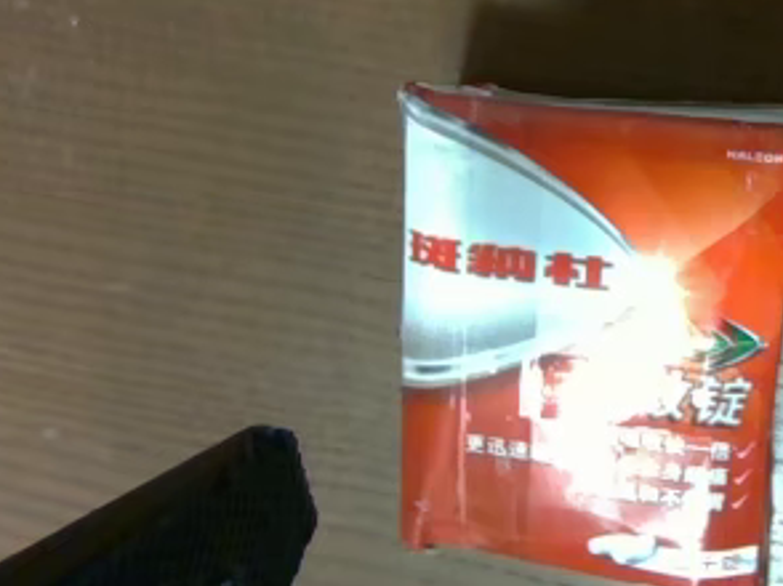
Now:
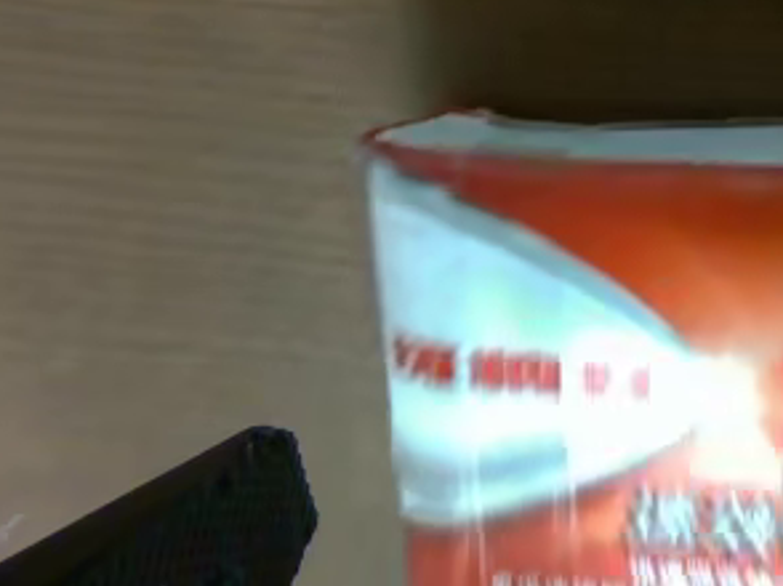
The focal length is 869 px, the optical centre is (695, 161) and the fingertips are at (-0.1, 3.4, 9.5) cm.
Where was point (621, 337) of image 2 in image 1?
[581, 237]
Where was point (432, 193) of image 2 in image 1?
[453, 123]
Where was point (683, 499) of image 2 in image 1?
[618, 368]
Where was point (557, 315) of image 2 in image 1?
[537, 219]
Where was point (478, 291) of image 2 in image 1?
[480, 198]
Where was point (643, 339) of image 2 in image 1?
[597, 240]
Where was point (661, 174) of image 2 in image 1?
[621, 117]
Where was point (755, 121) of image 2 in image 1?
[695, 100]
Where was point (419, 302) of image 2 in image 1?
[436, 205]
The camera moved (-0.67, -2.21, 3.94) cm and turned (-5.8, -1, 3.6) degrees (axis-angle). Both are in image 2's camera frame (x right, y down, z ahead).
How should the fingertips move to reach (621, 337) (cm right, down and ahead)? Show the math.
Match in image 1: (581, 237)
Lens distortion: small
With the camera's turn undone = (581, 237) rotated by (5.8, 1, -3.6) degrees = (599, 155)
Parallax in y = 155 − 337 = -182 px
Pixels from centre = 155 − 161 = -6 px
Depth = (focal length × move down − pixels from centre × move ahead) / parallax = (869 × (-2.21) − (-6) × 3.94) / (-182) = (-1920.49 − (-23.64)) / (-182) = -1896.85 / (-182) = 10.4 cm
Right of the camera = (x − centre x) × depth / focal length = (621 − 695) × 10.4 / 869 = -0.9 cm
Down from the camera = (y − centre y) × depth / focal length = (337 − 161) × 10.4 / 869 = 2.1 cm
Offset = (right, down, depth) − fingertips = (-0.9, 2.1, 10.4) − (-0.1, 3.4, 9.5) = (-0.8, -1.3, 0.9) cm
Would the fingertips close on that exact spot? maybe
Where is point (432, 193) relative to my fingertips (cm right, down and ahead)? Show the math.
Match in image 1: (453, 123)
Lens distortion: small
With the camera's turn undone = (453, 123) rotated by (5.8, 1, -3.6) degrees = (463, 50)
Parallax in y = 50 − 193 = -143 px
Pixels from centre = 50 − 161 = -111 px
Depth = (focal length × move down − pixels from centre × move ahead) / parallax = (869 × (-2.21) − (-111) × 3.94) / (-143) = (-1920.49 − (-437.34)) / (-143) = -1483.15 / (-143) = 10.4 cm
Right of the camera = (x − centre x) × depth / focal length = (432 − 695) × 10.4 / 869 = -3.1 cm
Down from the camera = (y − centre y) × depth / focal length = (193 − 161) × 10.4 / 869 = 0.4 cm
Offset = (right, down, depth) − fingertips = (-3.1, 0.4, 10.4) − (-0.1, 3.4, 9.5) = (-3.0, -3.0, 0.9) cm
Would the fingertips close on that exact spot? no
